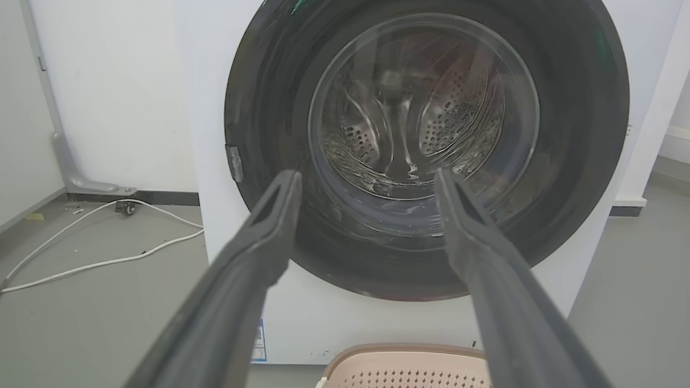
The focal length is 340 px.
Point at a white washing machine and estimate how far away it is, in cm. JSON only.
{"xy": [406, 47], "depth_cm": 43.3}
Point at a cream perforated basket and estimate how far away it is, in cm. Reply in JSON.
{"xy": [428, 376], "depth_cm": 55.4}
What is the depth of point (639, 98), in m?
0.444
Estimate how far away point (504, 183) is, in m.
0.501
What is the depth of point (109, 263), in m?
0.883
